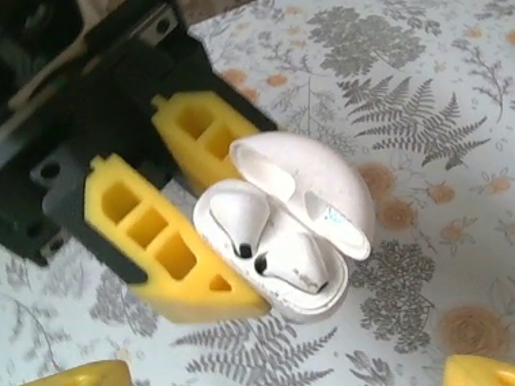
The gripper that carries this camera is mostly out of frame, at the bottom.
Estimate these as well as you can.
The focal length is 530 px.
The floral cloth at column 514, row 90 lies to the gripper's right.
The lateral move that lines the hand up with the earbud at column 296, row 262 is 3 mm right.
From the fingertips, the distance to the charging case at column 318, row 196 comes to 52 mm.
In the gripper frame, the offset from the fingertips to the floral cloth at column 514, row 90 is 208 mm right, 53 mm down and 387 mm forward.
